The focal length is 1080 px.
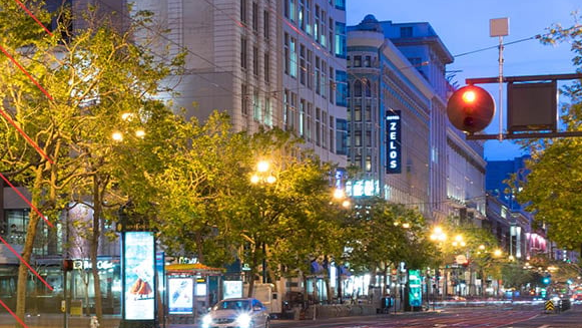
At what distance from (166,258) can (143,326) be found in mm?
25396

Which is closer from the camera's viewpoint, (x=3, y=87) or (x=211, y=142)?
(x=3, y=87)

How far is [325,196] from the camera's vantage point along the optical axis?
201 ft

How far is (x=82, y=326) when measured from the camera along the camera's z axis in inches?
1826

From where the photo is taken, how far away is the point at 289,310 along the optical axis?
65.0 meters

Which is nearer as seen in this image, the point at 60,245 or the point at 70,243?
the point at 70,243

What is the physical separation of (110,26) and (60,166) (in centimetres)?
548

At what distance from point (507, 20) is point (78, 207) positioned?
56.2 meters

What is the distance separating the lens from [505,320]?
61.6m

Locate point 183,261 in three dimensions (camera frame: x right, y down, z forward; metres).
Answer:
(-6.24, 5.66, 63.20)

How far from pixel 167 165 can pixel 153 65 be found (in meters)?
32.1

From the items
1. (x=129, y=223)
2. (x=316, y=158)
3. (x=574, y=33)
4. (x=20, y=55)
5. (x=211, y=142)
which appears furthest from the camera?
(x=316, y=158)

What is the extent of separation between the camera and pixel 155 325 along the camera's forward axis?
4183cm

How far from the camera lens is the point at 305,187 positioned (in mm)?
59136

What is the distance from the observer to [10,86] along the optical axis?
3515 cm

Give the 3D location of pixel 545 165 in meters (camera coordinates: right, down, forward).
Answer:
(9.40, 0.04, 39.67)

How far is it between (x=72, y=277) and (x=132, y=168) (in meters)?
33.7

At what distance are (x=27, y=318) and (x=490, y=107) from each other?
1400 inches

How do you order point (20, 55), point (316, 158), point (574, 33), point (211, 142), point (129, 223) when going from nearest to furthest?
point (574, 33) → point (20, 55) → point (129, 223) → point (211, 142) → point (316, 158)

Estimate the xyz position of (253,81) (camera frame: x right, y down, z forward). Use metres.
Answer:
(-2.61, -5.78, 76.06)

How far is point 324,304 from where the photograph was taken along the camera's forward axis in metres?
72.3

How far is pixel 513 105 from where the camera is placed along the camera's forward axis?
18629 millimetres

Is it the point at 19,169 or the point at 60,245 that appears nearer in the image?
the point at 19,169
